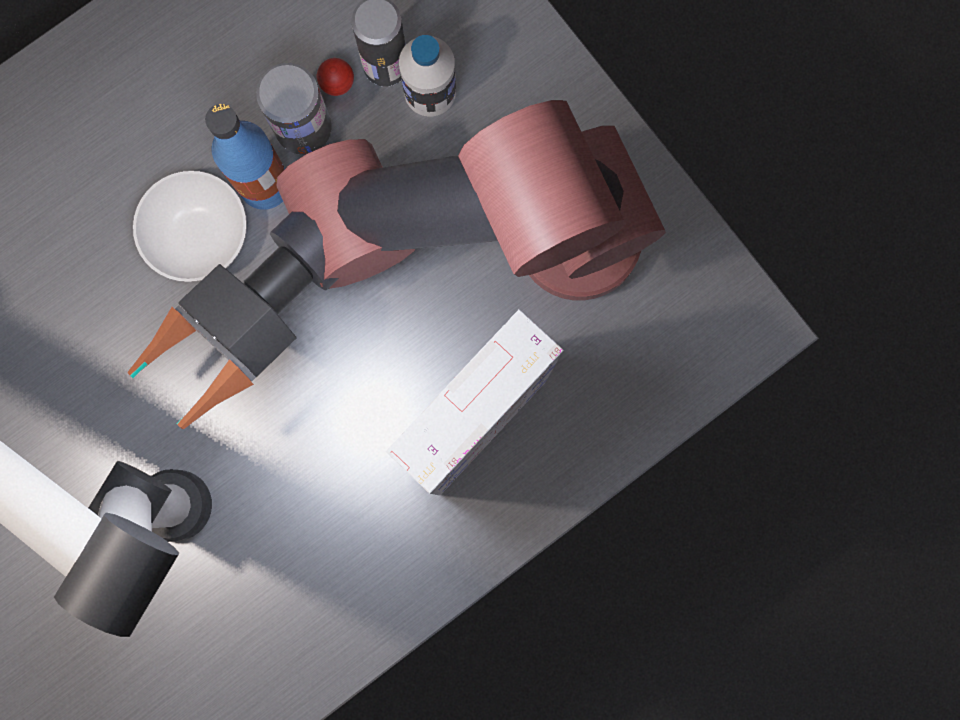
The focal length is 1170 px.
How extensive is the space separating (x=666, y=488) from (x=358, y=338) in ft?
2.670

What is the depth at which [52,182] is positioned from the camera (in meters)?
1.348

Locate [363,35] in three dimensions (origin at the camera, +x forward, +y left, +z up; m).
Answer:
(1.231, 0.123, 0.343)

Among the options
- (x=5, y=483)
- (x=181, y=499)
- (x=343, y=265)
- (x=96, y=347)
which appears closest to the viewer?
(x=5, y=483)

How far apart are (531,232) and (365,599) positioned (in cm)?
51.8

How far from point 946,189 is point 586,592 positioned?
0.934 meters

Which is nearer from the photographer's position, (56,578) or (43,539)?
(43,539)

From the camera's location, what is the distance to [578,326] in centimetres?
132.9

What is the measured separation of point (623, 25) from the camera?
2.059m

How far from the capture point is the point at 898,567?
1.944 meters

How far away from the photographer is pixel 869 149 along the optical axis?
6.667ft

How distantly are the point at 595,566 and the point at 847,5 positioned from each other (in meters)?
1.081

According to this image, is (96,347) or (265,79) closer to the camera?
(265,79)

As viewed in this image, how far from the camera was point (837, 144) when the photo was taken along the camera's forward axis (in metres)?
2.033

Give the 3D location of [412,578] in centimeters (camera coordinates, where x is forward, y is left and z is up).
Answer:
(129.4, 7.5, -24.3)

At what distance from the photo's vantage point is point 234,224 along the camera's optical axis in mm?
1328

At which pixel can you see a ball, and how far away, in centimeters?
(335,76), 132.1 centimeters

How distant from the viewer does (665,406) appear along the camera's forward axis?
131.8cm
